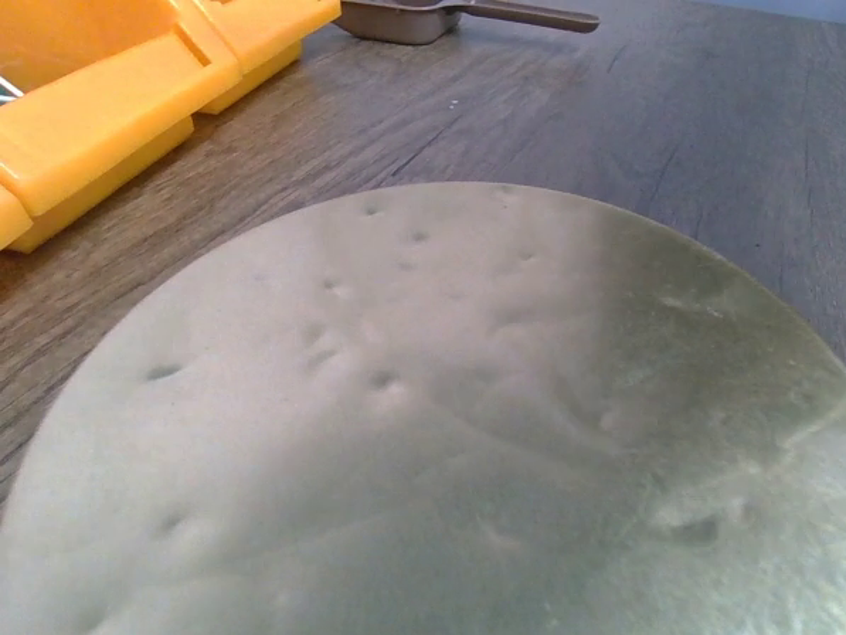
<question>gripper has to go right for the brown scoop located at column 407, row 21?</question>
<answer>No.</answer>
<question>how far do I still have to push forward to be even with the brown scoop located at column 407, row 21</question>
<answer>About 13.1 in.</answer>
<question>In the gripper frame, how far must I translate up or down so I'm aligned with the brown scoop located at column 407, row 21?</question>
<answer>Up: 4.4 in.</answer>
